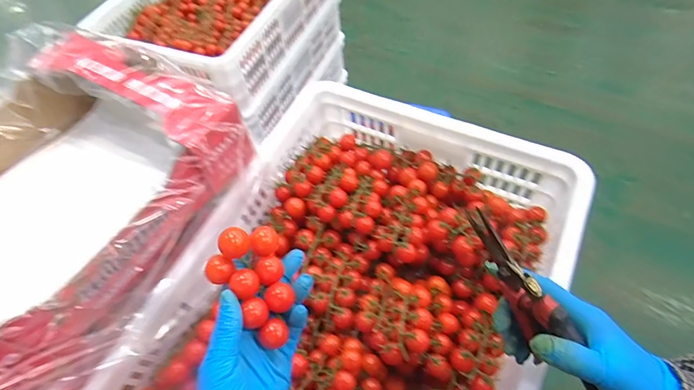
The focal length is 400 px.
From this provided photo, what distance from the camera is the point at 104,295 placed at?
42.4 centimetres

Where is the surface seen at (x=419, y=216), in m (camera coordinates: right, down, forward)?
(0.097, 0.029, 0.530)

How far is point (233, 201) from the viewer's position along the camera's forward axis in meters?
0.516

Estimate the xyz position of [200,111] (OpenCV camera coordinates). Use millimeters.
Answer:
(-171, -97, 462)

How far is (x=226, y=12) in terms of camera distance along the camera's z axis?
1024mm

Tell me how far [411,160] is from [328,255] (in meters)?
0.186

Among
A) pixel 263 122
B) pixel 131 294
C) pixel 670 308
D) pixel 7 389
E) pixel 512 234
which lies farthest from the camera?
pixel 670 308

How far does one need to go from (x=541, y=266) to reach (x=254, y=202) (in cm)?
38.3

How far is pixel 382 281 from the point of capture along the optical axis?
0.528 metres

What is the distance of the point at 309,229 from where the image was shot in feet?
1.868

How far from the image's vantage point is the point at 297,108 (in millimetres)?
602

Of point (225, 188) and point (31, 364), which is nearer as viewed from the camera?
point (31, 364)

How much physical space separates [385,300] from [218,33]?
2.592ft

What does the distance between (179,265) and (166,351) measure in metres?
0.111

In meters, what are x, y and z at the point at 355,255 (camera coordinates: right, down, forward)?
(0.011, 0.084, 0.552)

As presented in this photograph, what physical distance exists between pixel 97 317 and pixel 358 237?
319 millimetres

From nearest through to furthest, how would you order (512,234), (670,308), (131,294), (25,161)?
1. (131,294)
2. (512,234)
3. (25,161)
4. (670,308)

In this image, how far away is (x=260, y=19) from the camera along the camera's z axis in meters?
0.925

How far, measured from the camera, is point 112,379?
17.17 inches

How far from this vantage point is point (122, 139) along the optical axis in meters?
0.569

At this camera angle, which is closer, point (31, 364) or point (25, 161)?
point (31, 364)

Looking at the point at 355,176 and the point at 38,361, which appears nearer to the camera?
the point at 38,361

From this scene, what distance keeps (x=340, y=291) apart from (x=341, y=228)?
0.093 m
